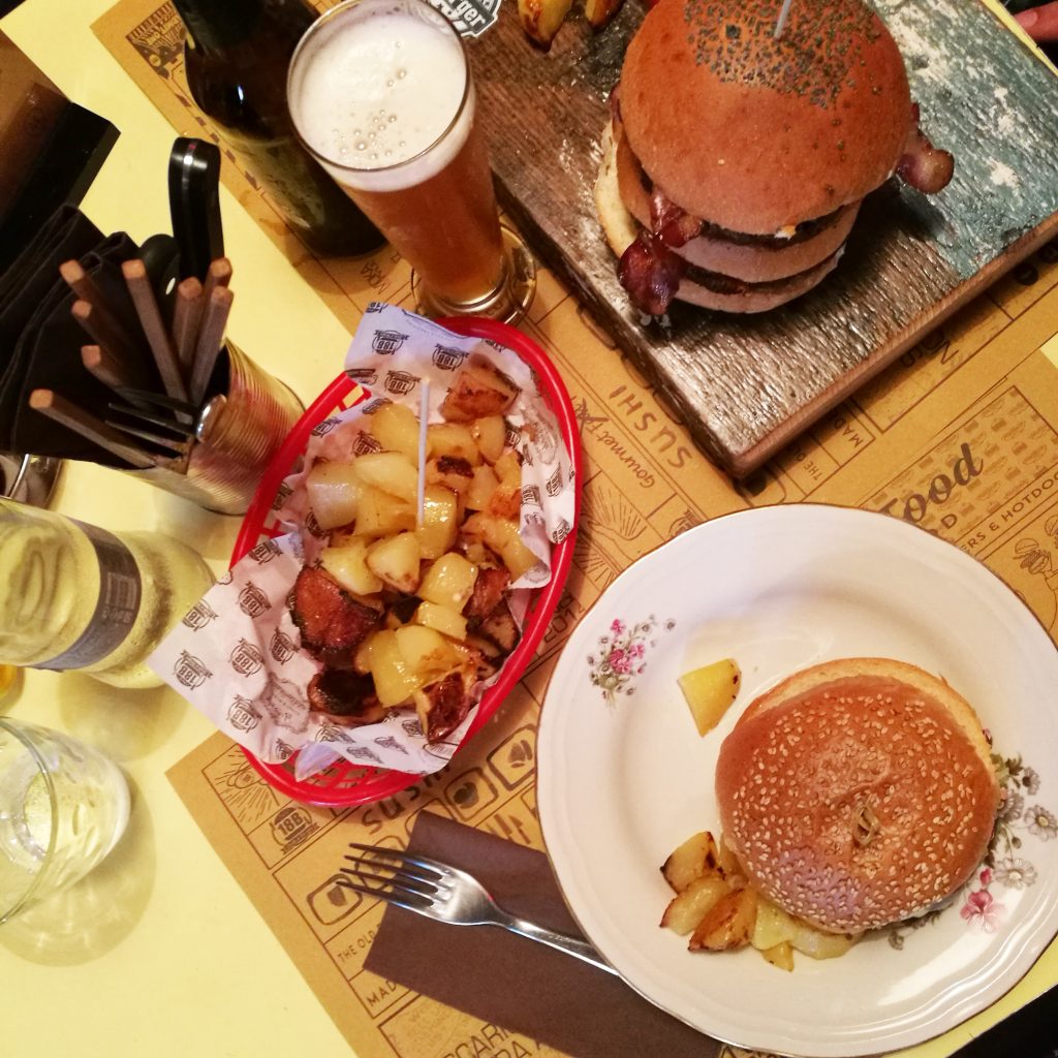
How wide must the gripper open to fit around the red plastic basket at pixel (539, 607)?
Answer:
Roughly 142 mm.
Determine the length of the red plastic basket at pixel (539, 607).
Answer:
Roughly 225 mm.
What gripper opening do I need for the fork at pixel (447, 896)?
Answer:
Roughly 24 mm.
Tell me the distance from the camera to the fork at pixel (447, 896).
Answer:
Roughly 608 mm.
